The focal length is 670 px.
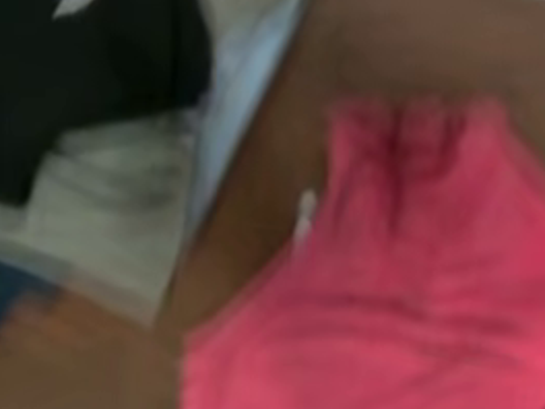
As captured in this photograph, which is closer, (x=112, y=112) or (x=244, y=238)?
(x=112, y=112)

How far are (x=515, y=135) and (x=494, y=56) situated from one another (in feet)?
0.20

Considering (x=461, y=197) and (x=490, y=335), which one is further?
(x=461, y=197)

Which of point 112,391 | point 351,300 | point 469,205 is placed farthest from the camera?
point 469,205

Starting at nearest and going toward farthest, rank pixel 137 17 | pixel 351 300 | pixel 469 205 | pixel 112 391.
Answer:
1. pixel 137 17
2. pixel 112 391
3. pixel 351 300
4. pixel 469 205

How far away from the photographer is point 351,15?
0.48 m

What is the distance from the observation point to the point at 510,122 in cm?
45.5

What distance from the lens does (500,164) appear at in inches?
17.45

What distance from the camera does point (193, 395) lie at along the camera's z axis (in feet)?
1.22

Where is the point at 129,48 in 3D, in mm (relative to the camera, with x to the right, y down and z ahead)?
(-73, -79, 336)

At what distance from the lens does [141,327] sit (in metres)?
0.38

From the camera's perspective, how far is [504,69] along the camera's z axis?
0.47 meters

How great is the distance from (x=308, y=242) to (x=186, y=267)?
2.96 inches

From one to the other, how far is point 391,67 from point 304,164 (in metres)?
0.10

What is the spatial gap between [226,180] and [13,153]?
137 millimetres

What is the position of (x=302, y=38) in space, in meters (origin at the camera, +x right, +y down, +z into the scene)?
(0.020, -0.115, 0.465)

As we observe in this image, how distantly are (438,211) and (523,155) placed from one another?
2.84 inches

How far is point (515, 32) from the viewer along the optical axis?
483mm

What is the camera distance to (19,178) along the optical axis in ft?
1.11

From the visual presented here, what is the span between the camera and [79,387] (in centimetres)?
36.5

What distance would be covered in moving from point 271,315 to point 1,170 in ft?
0.56

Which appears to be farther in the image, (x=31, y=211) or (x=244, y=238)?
(x=244, y=238)

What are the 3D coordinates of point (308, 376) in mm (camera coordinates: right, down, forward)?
(19, 97, 381)
